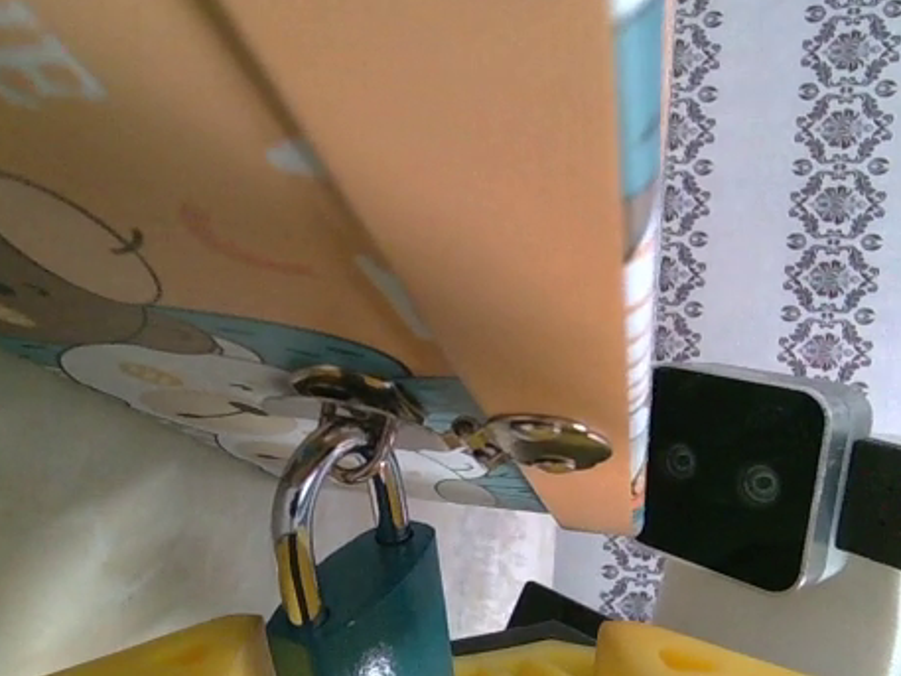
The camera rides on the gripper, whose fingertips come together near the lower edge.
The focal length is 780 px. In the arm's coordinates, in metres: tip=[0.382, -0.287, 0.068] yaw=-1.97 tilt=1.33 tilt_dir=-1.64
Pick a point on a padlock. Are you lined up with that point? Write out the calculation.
Padlock: pixel (369, 675)
Where the gripper would land if lowered straight down: (87, 610)
Error right in the picture ≈ -0.003 m
Error up in the picture ≈ -0.001 m
Picture right, in the arm's axes = (cos(yaw), sin(yaw)) = (cos(-1.97), sin(-1.97)) = (-0.389, -0.921)
Picture up, in the arm's axes = (-sin(yaw), cos(yaw)) = (0.921, -0.389)
Move = error right × picture right + error up × picture up = -0.003 × (-0.389, -0.921) + (-0.001) × (0.921, -0.389) = (0.000, 0.003) m
Target = tip + move = (0.382, -0.287) + (0.000, 0.003) = (0.382, -0.284) m
Length of the move = √(0.000² + 0.003²) = 0.003 m
Lined up (within 0.02 m)? 0.003 < 0.02, so yes
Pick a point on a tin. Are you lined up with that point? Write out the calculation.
Tin: pixel (401, 133)
Where the gripper would land if lowered straight down: (87, 610)
Error right in the picture ≈ -0.044 m, after correcting for the viewing angle (in raw pixels, the point is right of the landing spot)
Error up in the picture ≈ 0.054 m
Picture right, in the arm's axes = (cos(yaw), sin(yaw)) = (cos(-1.97), sin(-1.97)) = (-0.389, -0.921)
Picture up, in the arm's axes = (-sin(yaw), cos(yaw)) = (0.921, -0.389)
Move = error right × picture right + error up × picture up = -0.044 × (-0.389, -0.921) + 0.054 × (0.921, -0.389) = (0.067, 0.020) m
Target = tip + move = (0.382, -0.287) + (0.067, 0.020) = (0.449, -0.267) m
Length of the move = √(0.067² + 0.020²) = 0.070 m
Lined up (within 0.02 m)? 0.070 ≥ 0.02, so no
